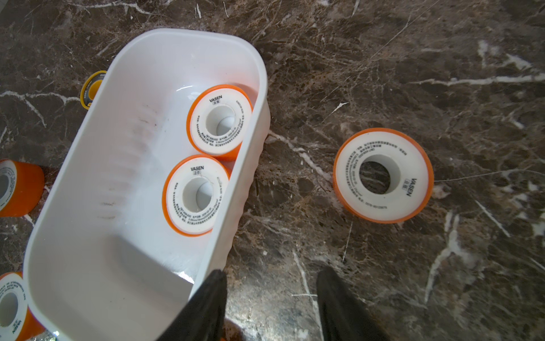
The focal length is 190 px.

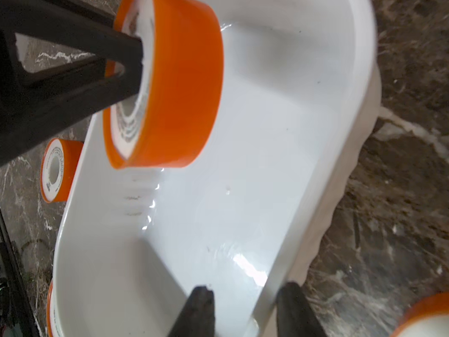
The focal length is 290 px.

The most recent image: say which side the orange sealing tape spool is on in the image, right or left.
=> left
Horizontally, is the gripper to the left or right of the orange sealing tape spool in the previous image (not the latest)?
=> left
